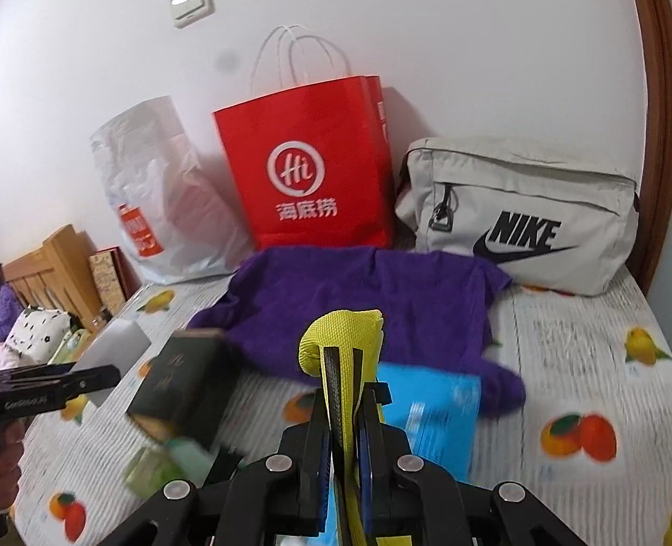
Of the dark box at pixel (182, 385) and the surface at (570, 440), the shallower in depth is the surface at (570, 440).
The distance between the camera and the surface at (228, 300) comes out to 43.3 cm.
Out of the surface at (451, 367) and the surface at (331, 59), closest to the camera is the surface at (451, 367).
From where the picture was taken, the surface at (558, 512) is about 15.9 cm away.
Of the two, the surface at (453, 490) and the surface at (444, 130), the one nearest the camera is the surface at (453, 490).
